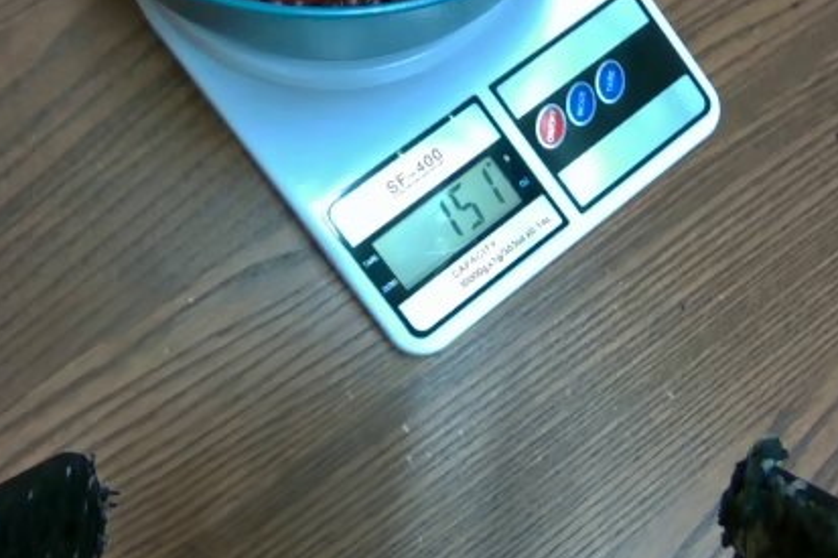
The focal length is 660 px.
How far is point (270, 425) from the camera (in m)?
0.226
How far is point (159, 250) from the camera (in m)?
0.232
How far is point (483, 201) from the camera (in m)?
0.228
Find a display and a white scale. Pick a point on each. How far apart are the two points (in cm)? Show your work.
Display: pixel (473, 203), depth ≈ 22.7 cm
White scale: pixel (451, 155), depth ≈ 22.7 cm
Gap in the image plane ≈ 1.8 cm
Depth gap = 22.7 - 22.7 = 0.0 cm
Distance = √(gap in the image plane² + depth gap²) = √(1.8² + 0.0²) = 1.8 cm
